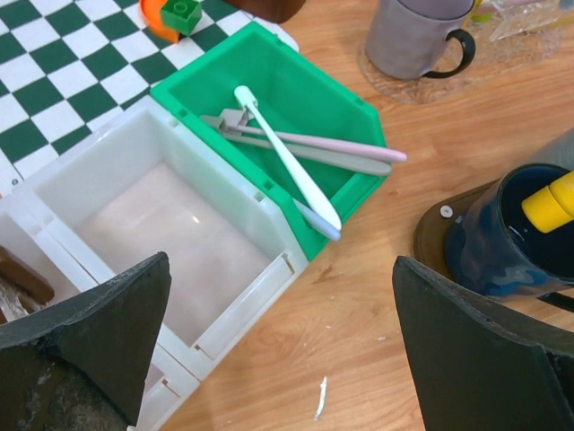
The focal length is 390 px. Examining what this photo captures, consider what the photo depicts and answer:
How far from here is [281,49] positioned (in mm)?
337

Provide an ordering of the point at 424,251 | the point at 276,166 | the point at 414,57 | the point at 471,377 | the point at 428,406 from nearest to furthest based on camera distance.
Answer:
the point at 471,377 → the point at 428,406 → the point at 424,251 → the point at 276,166 → the point at 414,57

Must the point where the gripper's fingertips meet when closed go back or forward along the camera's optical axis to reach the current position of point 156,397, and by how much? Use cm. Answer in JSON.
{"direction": "forward", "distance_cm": 10.7}

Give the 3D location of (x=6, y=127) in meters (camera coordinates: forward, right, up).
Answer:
(0.363, -0.266, 0.083)

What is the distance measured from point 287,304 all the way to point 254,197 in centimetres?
10.4

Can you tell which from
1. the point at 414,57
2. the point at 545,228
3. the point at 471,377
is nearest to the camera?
the point at 471,377

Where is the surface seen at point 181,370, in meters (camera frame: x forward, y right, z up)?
(0.260, -0.071, -0.105)

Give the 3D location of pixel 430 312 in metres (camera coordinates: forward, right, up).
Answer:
(0.112, 0.042, -0.028)

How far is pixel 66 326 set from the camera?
79 millimetres

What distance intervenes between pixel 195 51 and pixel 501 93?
0.357 metres

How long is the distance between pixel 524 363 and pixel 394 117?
15.16 inches

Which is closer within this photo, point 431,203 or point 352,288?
point 352,288

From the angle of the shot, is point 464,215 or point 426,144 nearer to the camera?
point 464,215

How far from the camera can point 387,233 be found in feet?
1.206

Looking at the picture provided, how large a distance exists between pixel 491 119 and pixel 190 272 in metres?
0.367

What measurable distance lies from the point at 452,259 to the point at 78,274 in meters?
0.280

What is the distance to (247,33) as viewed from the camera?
1.113ft

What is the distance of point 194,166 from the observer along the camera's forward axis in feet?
1.026

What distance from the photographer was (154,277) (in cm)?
12.9

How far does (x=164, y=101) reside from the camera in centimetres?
30.0

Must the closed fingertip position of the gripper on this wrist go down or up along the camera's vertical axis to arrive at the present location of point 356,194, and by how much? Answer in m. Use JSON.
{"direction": "up", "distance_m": 0.037}

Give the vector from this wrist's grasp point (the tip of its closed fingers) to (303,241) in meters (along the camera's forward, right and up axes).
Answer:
(0.153, 0.015, -0.001)

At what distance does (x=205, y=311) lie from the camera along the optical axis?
31.9 cm

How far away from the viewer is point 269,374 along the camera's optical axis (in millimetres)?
307

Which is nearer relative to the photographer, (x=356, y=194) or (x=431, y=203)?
(x=356, y=194)

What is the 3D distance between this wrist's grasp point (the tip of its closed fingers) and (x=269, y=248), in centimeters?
17.6
